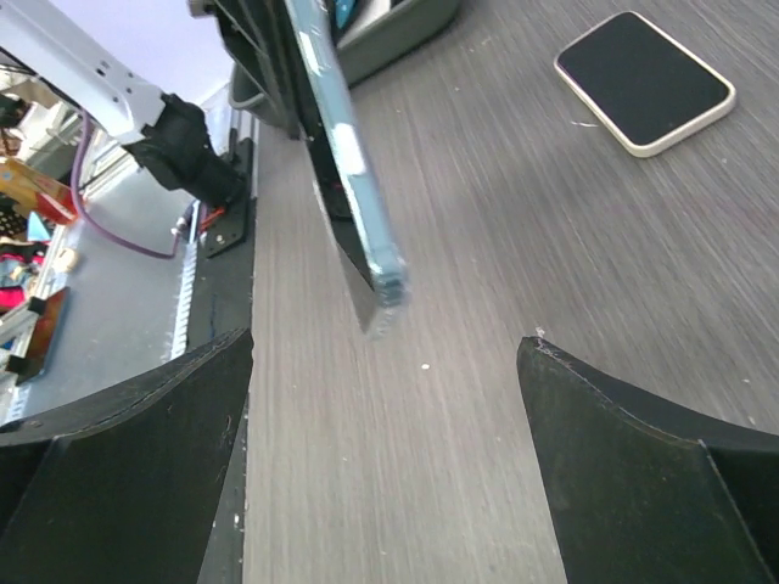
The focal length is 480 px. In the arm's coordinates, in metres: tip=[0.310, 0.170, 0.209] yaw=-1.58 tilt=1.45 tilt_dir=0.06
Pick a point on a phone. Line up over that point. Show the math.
Phone: at (653, 91)
Going straight down, the gripper lands at: (541, 467)
Offset right in the picture ≈ 0.133 m
Offset up in the picture ≈ 0.258 m
Picture right, in the arm's axes = (cos(yaw), sin(yaw)) = (cos(-1.58), sin(-1.58)) = (-0.009, -1.000)
Picture up, in the arm's axes = (-sin(yaw), cos(yaw)) = (1.000, -0.009)
Move = offset right × picture right + offset up × picture up = 0.133 × (-0.009, -1.000) + 0.258 × (1.000, -0.009) = (0.257, -0.135) m
Goal = tip + move = (0.310, 0.170) + (0.257, -0.135) = (0.567, 0.035) m
Distance to move = √(0.257² + (-0.135)²) = 0.290 m
Lined up to begin with (within 0.02 m)? 0.290 ≥ 0.02, so no
